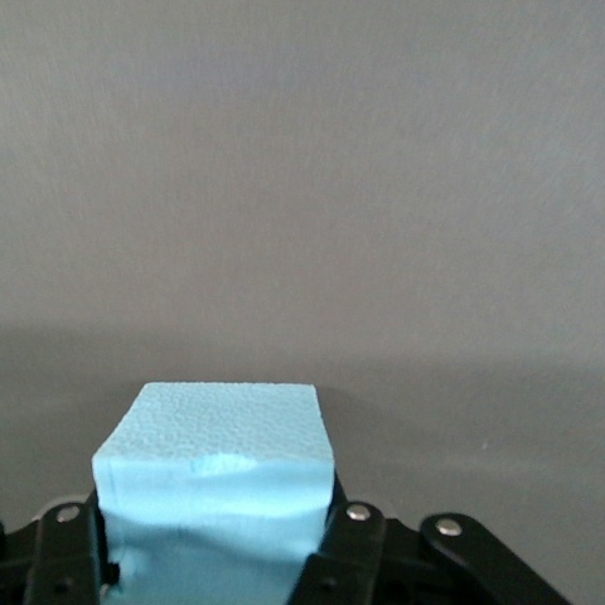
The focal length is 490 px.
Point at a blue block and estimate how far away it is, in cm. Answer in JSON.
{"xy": [213, 472], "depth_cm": 11.6}
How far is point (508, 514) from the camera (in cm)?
18.6
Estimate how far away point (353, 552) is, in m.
0.098
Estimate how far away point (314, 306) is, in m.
0.177
